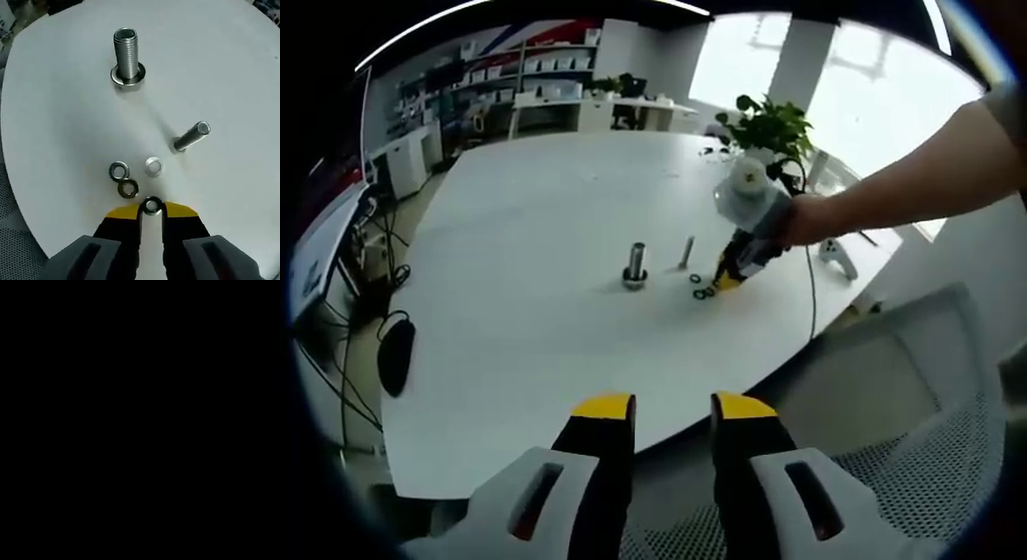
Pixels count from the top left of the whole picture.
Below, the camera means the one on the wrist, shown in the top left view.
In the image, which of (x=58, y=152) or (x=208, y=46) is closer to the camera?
(x=58, y=152)

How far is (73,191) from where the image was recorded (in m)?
0.12

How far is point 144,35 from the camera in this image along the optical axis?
0.563 ft

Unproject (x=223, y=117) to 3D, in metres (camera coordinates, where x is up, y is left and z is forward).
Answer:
(0.027, -0.097, 0.141)

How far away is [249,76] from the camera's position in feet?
0.52

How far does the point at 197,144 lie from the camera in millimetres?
135

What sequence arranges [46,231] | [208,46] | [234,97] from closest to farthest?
[46,231]
[234,97]
[208,46]

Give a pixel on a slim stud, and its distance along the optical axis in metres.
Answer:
(191, 138), 0.089 metres

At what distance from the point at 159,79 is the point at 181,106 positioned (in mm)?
42

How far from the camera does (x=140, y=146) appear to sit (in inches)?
5.29

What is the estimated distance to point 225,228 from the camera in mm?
113

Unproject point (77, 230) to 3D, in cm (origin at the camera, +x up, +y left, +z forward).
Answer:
(-9.5, 6.7, 11.5)

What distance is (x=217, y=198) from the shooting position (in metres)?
0.12

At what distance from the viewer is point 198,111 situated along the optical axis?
142 mm

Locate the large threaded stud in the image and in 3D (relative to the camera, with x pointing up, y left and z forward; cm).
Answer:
[127,54], at (7.1, 1.1, 10.2)

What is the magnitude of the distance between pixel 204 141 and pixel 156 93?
7.3cm

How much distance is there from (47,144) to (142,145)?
0.11 meters

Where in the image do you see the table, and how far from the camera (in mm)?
(242, 62), 166 mm

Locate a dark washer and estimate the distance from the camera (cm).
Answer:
(152, 205), 12.1 cm

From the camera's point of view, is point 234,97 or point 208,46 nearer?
point 234,97

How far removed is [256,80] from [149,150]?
0.22 meters

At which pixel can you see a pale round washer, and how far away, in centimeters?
(152, 166), 13.0 centimeters
